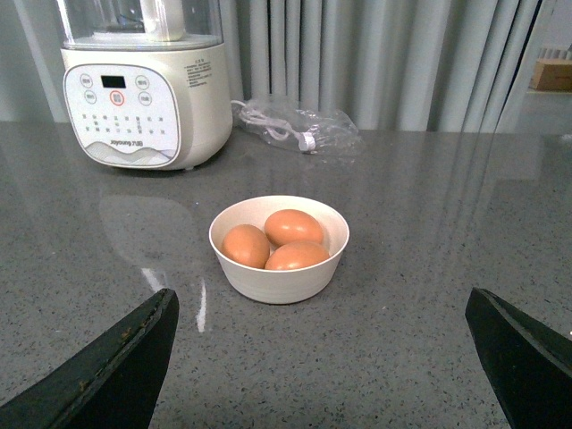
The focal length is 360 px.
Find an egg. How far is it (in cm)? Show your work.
Location: (245, 246)
Edges: (225, 237), (269, 252)
Size in pixels = √((269 - 225)² + (252 - 237)²) = 46 px
Actual size ≈ 4.0 cm
Distance from the camera = focal length · actual size / size in pixels = 360 · 4.0 / 46 = 31.3 cm
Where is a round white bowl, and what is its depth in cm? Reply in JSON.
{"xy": [266, 286], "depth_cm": 27.1}
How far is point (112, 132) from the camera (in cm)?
46.0
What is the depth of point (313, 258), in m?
0.279
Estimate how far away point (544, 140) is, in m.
0.656
